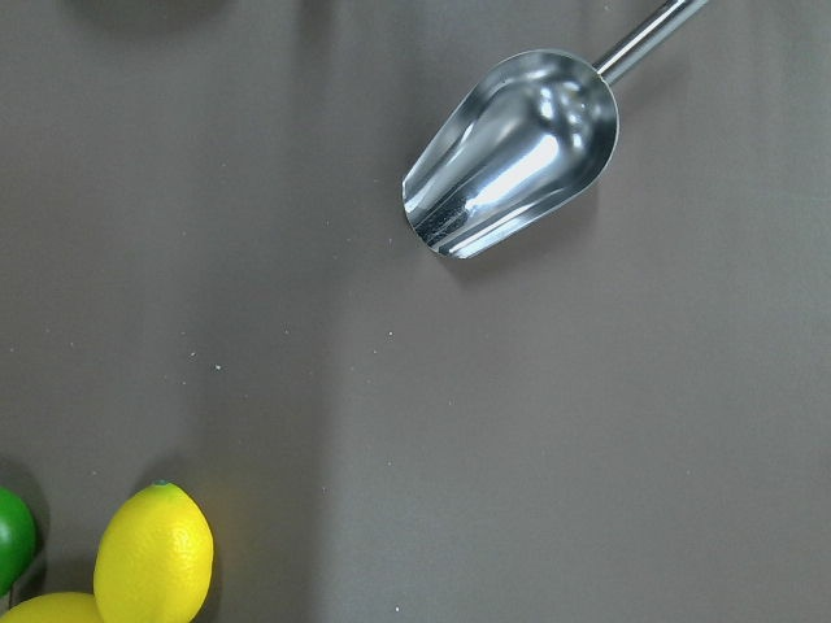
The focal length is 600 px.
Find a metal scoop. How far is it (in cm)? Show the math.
Position in the image: (529, 139)
Edges: (505, 60), (607, 162)
Apparent span = sqrt((607 - 505)^2 + (162 - 60)^2) = 144 px
Actual span ≈ 9.1 cm
Distance from the camera = focal length * actual span / apparent span = 600 * 9.1 / 144 = 37.9 cm
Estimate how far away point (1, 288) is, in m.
0.41
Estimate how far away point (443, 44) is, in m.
0.42
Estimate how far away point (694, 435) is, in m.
0.40
